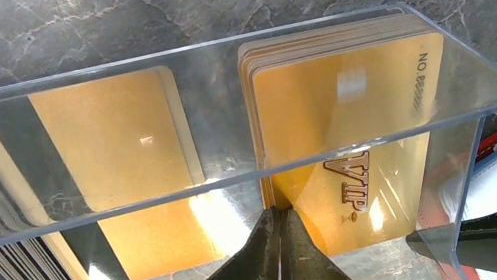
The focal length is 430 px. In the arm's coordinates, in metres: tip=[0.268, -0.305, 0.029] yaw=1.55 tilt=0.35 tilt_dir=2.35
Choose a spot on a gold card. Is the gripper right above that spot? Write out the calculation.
Gold card: pixel (334, 100)
Where the gripper would land: (269, 185)
Error right in the picture ≈ 0.014 m
Error up in the picture ≈ 0.045 m
Picture right, in the arm's axes = (cos(yaw), sin(yaw)) = (cos(1.55), sin(1.55)) = (0.021, 1.000)
Picture up, in the arm's axes = (-sin(yaw), cos(yaw)) = (-1.000, 0.021)
Move = error right × picture right + error up × picture up = 0.014 × (0.021, 1.000) + 0.045 × (-1.000, 0.021) = (-0.045, 0.015) m
New position = tip + move = (0.268, -0.305) + (-0.045, 0.015) = (0.223, -0.290) m
Distance to move = √((-0.045)² + 0.015²) = 0.047 m
Lined up (within 0.02 m)? 0.047 ≥ 0.02, so no
